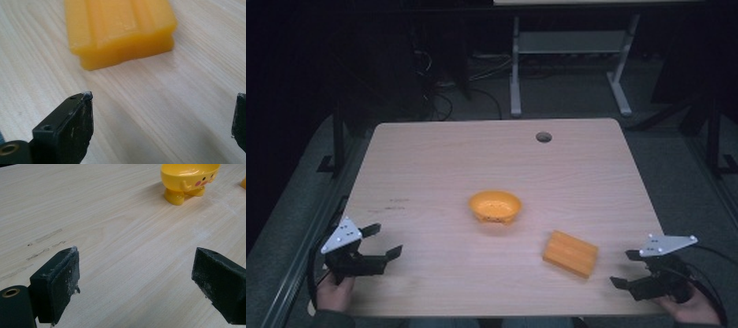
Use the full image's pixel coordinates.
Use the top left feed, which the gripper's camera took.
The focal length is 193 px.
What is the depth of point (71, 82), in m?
0.148
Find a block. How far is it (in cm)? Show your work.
Position in the image: (118, 19)
Endpoints: (66, 27), (176, 19)
Size in the image = sqrt((176 - 66)^2 + (27 - 19)^2) = 110 px
Real size ≈ 7.1 cm
Depth = focal length * real size / size in the image = 193 * 7.1 / 110 = 12.5 cm
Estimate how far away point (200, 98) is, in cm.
13.2
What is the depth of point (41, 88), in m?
0.148
